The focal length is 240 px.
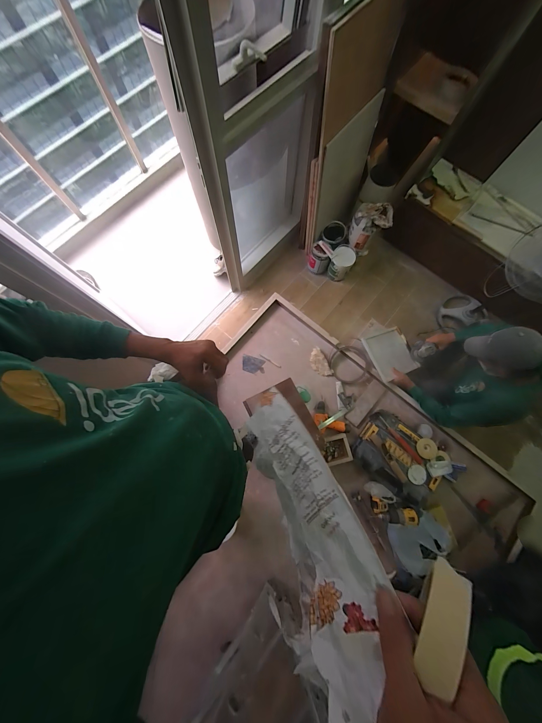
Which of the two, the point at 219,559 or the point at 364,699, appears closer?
the point at 364,699

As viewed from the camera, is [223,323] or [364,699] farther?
[223,323]

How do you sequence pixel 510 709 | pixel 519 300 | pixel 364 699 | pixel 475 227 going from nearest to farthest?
pixel 364 699 < pixel 510 709 < pixel 475 227 < pixel 519 300

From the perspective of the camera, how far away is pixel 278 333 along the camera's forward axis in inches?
61.28

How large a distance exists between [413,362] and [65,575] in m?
1.755

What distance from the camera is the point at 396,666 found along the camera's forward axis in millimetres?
172

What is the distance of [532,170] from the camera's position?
1605 millimetres

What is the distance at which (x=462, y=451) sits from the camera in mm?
1402

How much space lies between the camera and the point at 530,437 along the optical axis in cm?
171.2

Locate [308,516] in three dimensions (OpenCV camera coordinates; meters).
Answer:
(0.046, 0.190, 0.300)

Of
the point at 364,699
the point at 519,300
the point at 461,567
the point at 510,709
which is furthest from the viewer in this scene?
the point at 519,300

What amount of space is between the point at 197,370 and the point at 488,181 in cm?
251.9

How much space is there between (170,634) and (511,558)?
1.641 m

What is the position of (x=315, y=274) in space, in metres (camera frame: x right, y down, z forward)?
(0.379, -0.739, 2.074)

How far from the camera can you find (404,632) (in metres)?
0.182

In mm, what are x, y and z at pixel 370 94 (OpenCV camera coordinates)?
(563, -1511, 1383)

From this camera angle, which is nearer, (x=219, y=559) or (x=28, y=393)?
(x=28, y=393)

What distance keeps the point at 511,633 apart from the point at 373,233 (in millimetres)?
2165

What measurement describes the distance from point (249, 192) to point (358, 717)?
209.9 centimetres

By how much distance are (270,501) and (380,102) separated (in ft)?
8.194

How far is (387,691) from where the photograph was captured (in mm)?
171

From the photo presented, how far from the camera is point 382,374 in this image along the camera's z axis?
4.722ft

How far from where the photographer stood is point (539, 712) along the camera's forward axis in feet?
2.663
